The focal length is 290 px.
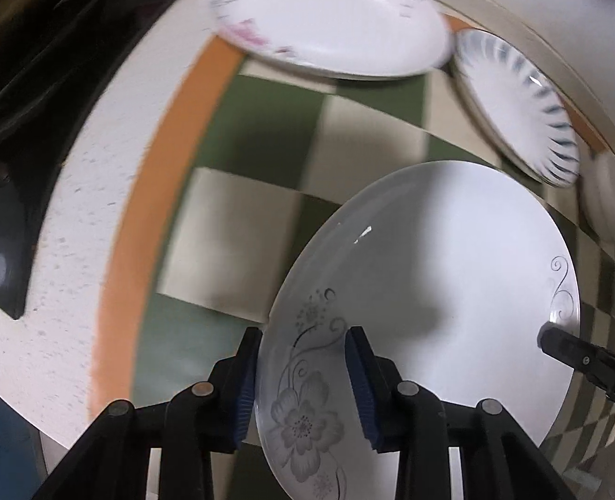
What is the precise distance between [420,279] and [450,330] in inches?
1.49

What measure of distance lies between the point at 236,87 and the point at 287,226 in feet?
0.368

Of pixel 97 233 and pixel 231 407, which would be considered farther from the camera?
pixel 97 233

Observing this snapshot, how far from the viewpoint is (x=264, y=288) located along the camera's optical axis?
0.168 metres

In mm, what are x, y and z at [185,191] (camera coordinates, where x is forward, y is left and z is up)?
(171, 78, 38)

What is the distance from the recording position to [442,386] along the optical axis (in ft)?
0.448

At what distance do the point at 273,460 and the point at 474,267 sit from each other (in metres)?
0.143

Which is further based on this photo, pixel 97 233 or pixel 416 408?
pixel 97 233

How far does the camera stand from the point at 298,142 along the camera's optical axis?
180 millimetres

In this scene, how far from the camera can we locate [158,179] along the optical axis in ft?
0.567

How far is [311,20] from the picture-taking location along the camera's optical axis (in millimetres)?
192

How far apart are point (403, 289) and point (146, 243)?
0.158 m

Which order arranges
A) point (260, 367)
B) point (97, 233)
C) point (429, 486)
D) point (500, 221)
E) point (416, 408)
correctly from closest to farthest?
1. point (429, 486)
2. point (416, 408)
3. point (260, 367)
4. point (500, 221)
5. point (97, 233)

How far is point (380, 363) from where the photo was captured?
0.292 feet

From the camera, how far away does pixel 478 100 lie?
0.639 feet

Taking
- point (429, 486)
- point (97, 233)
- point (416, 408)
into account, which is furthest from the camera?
point (97, 233)

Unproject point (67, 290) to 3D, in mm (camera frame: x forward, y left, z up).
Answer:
(161, 182, -29)

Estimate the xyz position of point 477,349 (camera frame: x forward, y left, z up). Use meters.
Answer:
(0.143, -0.101, -0.058)

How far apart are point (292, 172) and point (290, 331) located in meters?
0.106

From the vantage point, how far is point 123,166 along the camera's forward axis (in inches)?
6.95

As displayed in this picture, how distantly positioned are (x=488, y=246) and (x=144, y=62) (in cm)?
31.1

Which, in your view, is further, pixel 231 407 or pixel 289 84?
pixel 289 84

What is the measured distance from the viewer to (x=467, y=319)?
0.146 m
